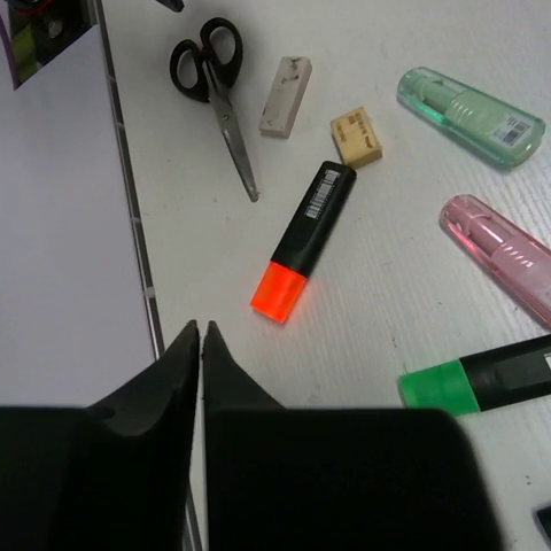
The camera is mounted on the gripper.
How far do the fingertips need to slide left or right to match up with the pink pastel highlighter seen at x=548, y=286? [inches] -> right: 6.4
how far forward must the claw go to be level with the pink pastel highlighter seen at x=548, y=286
[inches] Just the number. -> 2.1
Where's the grey eraser seen at x=295, y=69 relative to the claw, left or right? -> right
What lateral offset do the fingertips have to make up to be aligned with the orange highlighter seen at x=295, y=257? [inches] -> right: 2.0
What left-right shift would put the TCP in line with the tan eraser seen at x=354, y=137? [inches] -> right: 3.4
